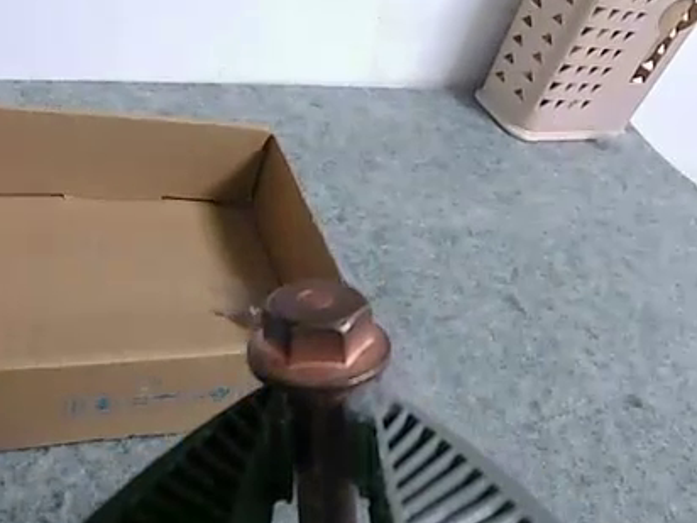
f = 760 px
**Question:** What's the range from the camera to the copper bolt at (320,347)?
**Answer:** 11.0 cm

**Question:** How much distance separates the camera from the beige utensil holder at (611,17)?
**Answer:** 57.2 cm

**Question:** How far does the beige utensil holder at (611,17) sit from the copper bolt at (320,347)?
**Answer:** 53.8 cm

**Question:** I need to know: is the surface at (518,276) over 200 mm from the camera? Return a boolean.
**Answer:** true

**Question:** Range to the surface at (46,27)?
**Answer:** 44.0 cm

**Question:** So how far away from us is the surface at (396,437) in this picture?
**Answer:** 10.8 cm

